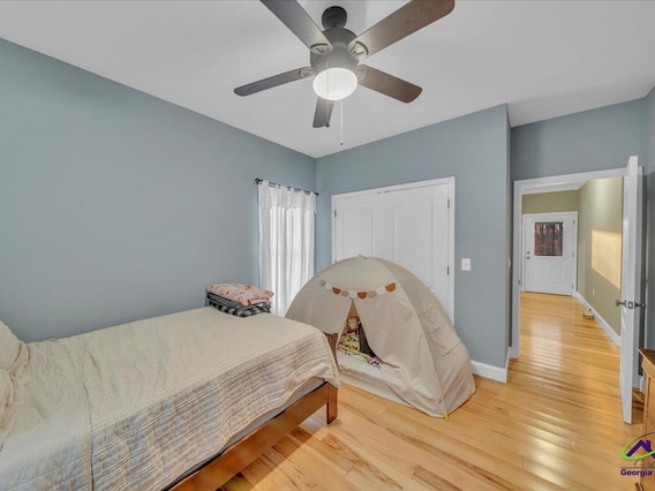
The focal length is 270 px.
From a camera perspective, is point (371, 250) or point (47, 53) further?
point (371, 250)

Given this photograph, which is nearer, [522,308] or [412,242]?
[412,242]

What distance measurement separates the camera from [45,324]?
65.0 inches

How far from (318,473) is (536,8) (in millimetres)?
2767

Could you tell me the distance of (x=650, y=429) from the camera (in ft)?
4.43

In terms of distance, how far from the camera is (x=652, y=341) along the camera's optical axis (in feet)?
7.46

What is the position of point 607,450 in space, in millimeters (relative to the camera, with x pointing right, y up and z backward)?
(1709, -1259, -1770)

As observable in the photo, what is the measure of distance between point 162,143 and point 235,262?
4.25 feet

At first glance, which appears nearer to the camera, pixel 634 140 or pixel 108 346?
pixel 108 346

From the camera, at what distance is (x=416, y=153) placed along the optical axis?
3022mm

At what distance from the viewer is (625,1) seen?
146cm

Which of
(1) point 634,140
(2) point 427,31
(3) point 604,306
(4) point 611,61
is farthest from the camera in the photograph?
(3) point 604,306

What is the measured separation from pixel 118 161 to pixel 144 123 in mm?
407

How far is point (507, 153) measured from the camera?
2591mm

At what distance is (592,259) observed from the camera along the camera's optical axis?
515cm

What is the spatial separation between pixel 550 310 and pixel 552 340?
6.06 feet

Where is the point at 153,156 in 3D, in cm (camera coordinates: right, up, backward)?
(-148, 76, -218)

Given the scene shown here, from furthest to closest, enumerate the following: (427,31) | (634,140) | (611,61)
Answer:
(634,140)
(611,61)
(427,31)

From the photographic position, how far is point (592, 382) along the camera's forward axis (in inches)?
101

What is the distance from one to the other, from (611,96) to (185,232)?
12.6 ft

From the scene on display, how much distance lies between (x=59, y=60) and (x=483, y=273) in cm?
376

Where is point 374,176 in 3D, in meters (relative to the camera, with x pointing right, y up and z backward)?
(0.55, 0.84, -3.34)

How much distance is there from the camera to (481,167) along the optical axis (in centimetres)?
265
